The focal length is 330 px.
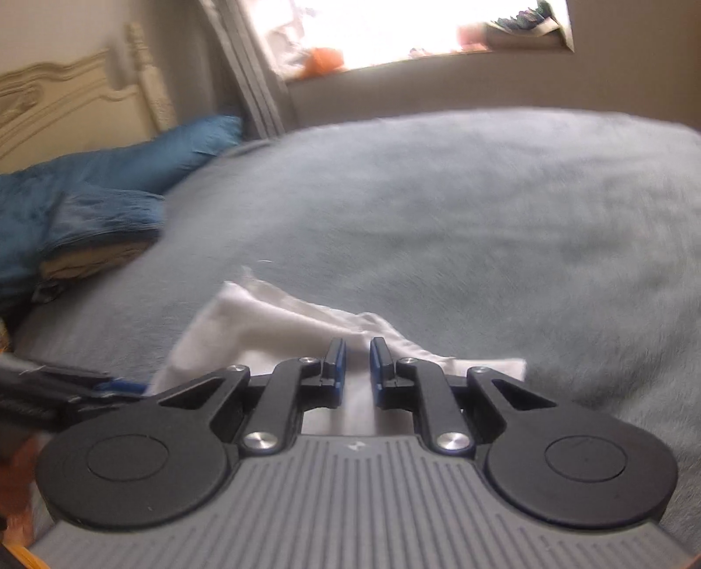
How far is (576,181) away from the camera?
32.5cm

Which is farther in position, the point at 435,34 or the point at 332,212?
the point at 435,34

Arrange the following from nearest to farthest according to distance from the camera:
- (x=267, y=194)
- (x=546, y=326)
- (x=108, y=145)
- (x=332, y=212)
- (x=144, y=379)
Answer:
(x=546, y=326)
(x=144, y=379)
(x=332, y=212)
(x=267, y=194)
(x=108, y=145)

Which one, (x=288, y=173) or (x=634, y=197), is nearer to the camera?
(x=634, y=197)

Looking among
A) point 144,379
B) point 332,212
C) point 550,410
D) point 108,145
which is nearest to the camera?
point 550,410

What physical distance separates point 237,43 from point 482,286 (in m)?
1.744

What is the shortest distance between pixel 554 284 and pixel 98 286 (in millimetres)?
665

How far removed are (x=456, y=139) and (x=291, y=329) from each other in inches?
19.21

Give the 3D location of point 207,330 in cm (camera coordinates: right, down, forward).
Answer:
(-9.5, 3.7, 19.0)

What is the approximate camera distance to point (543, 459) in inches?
1.95

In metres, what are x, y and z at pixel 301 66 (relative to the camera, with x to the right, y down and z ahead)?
(-0.326, -1.207, 1.625)

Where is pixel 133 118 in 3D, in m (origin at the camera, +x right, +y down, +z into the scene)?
(-1.049, -0.722, 1.142)

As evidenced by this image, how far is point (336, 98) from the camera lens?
1.507m

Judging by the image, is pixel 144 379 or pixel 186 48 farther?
pixel 186 48

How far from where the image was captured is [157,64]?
46.56 inches

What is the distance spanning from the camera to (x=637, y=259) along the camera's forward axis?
205 mm

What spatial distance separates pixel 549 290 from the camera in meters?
0.215

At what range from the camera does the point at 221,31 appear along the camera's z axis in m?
1.236

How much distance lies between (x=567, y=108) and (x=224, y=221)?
4.406 ft

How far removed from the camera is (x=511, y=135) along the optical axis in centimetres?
49.6

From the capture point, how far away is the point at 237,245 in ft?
1.343

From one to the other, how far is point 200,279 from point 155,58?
62.94 inches

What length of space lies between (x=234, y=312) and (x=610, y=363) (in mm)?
241
